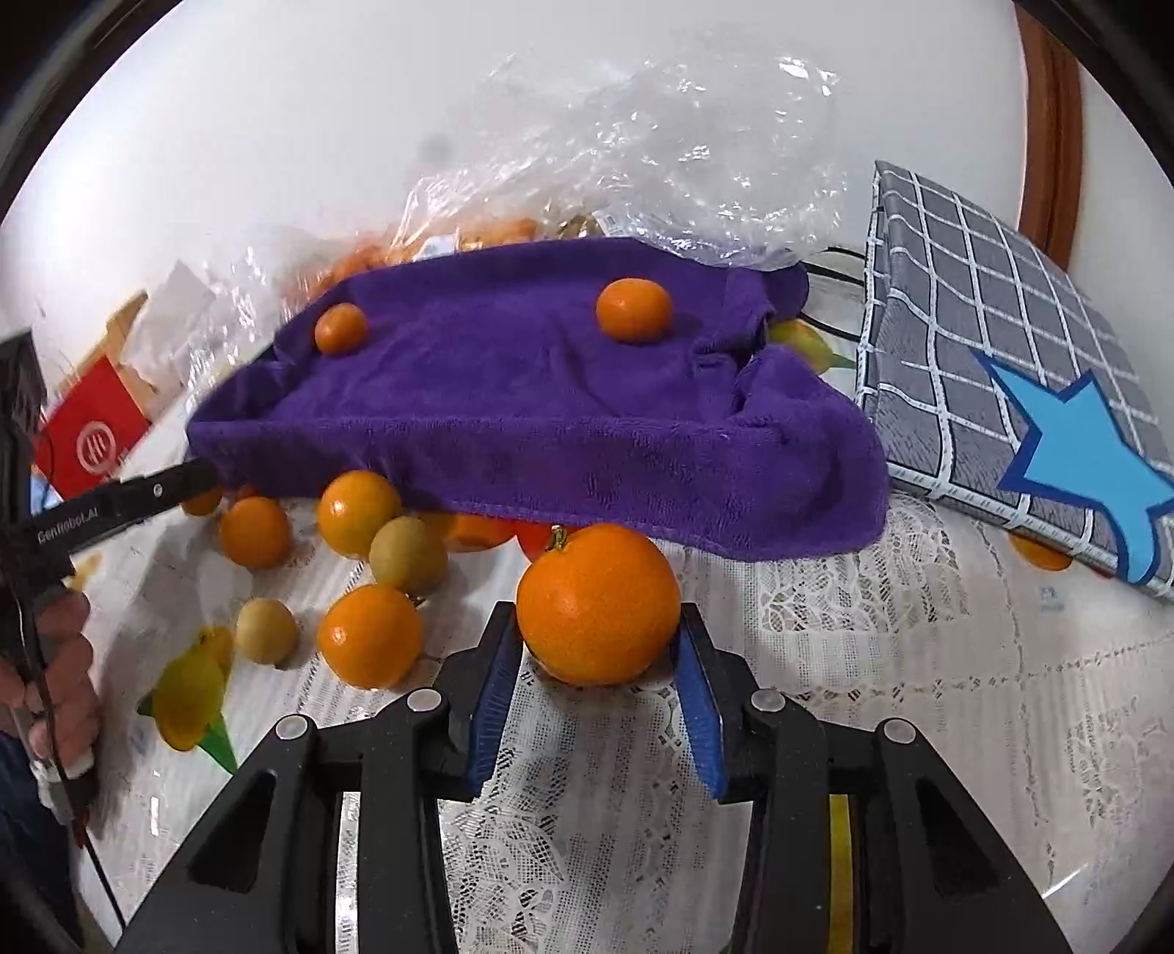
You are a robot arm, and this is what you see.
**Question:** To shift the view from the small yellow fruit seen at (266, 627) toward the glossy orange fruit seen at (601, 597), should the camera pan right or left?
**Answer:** right

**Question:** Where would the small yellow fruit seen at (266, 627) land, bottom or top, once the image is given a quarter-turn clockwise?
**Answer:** top

